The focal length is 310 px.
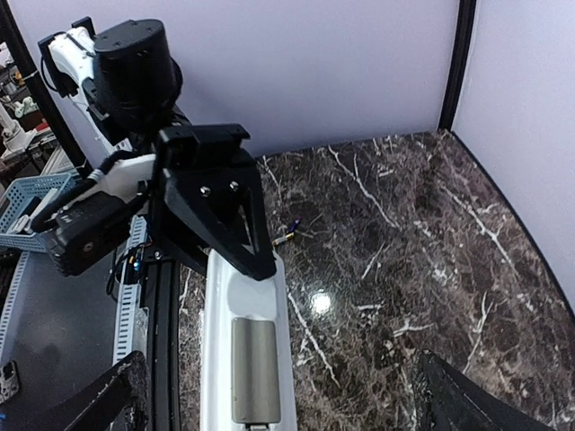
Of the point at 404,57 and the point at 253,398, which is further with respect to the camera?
the point at 404,57

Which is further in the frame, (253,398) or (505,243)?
(505,243)

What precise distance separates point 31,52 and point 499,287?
1.063 meters

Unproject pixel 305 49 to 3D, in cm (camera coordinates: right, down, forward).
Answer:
(5.6, -36.1, 60.0)

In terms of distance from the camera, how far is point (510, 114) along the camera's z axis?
0.520 m

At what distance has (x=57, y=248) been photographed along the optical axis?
136 millimetres

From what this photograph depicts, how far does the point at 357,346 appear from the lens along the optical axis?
16.91 inches

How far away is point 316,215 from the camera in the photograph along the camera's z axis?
0.602 meters

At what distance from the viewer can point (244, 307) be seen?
0.162 m

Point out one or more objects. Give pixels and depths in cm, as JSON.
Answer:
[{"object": "grey cover", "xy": [254, 368], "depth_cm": 13.9}]

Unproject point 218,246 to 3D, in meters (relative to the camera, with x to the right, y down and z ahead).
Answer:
(-0.035, 0.017, 0.174)

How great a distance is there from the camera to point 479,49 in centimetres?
55.7

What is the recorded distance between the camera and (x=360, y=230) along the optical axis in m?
0.567

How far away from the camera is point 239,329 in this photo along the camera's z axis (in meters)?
0.150

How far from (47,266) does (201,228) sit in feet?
2.184

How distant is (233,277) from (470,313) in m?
0.447

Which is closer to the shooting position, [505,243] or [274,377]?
[274,377]

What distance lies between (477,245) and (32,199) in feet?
3.777
